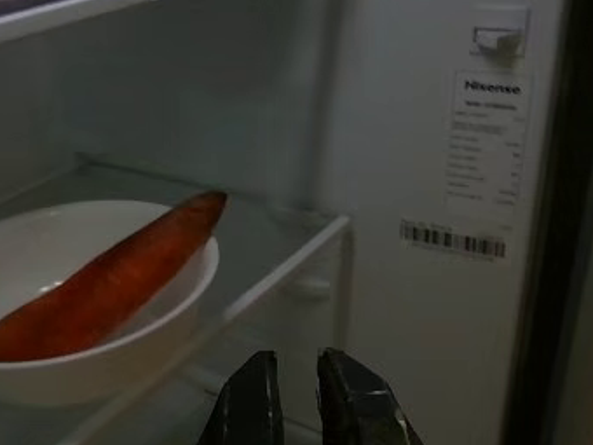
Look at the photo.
<question>What's the range from the camera to the carrot at (x=107, y=276)?</question>
<answer>32.6 cm</answer>
<question>Is the gap between the camera and the spot at pixel (x=72, y=304) smaller than 77 cm? (Y/N)</question>
<answer>Y</answer>
<question>What's the range from the camera to the spot at pixel (x=405, y=170)?</question>
<answer>44.7 cm</answer>
